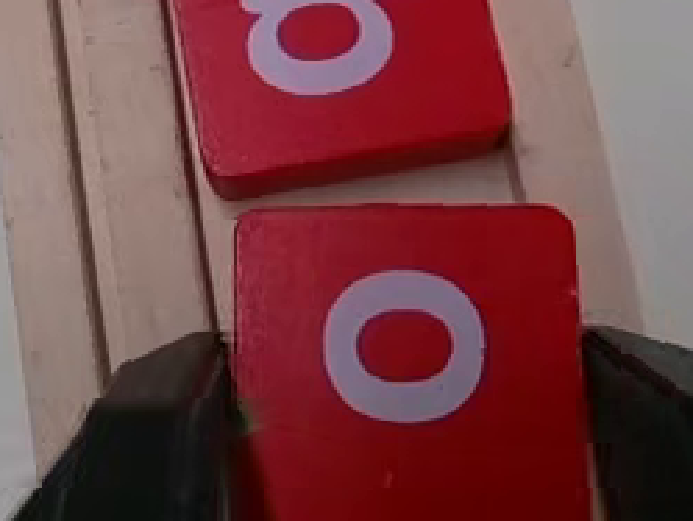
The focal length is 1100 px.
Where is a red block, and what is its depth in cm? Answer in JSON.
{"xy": [410, 391], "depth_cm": 9.2}
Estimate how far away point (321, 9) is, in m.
0.106
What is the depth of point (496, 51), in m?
0.106
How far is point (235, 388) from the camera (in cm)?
9.4
